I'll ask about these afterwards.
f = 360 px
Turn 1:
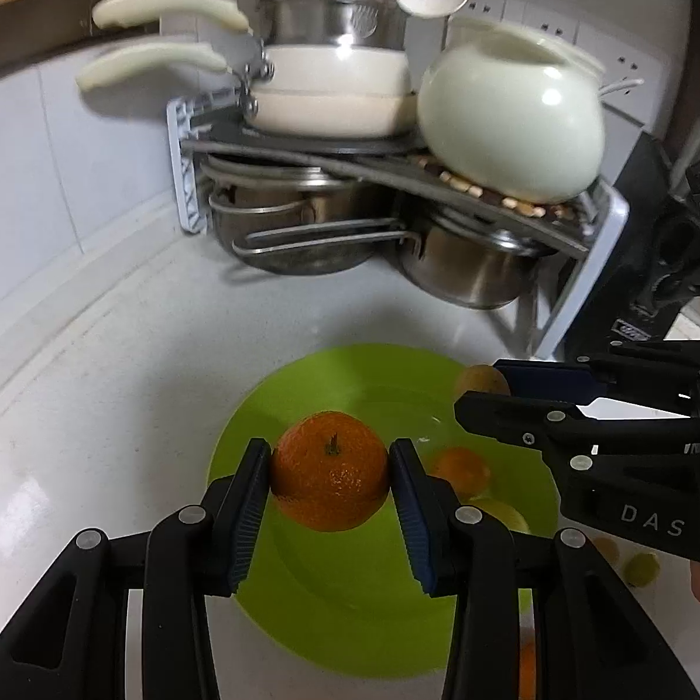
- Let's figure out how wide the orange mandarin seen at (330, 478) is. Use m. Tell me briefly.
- About 0.037 m, judging by the image.
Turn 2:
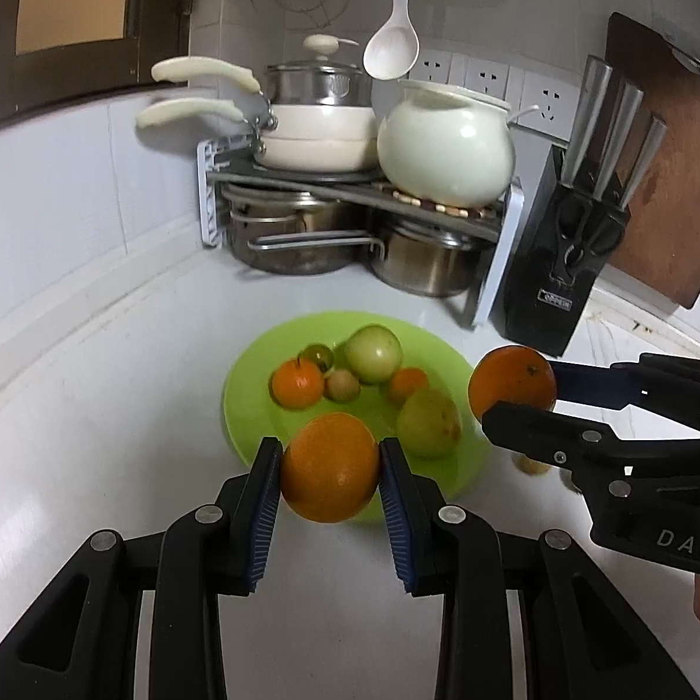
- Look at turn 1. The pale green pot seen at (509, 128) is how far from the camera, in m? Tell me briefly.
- The camera is 0.174 m from the pale green pot seen at (509, 128).
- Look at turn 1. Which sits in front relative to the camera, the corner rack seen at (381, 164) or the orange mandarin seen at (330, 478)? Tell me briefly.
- The orange mandarin is closer to the camera.
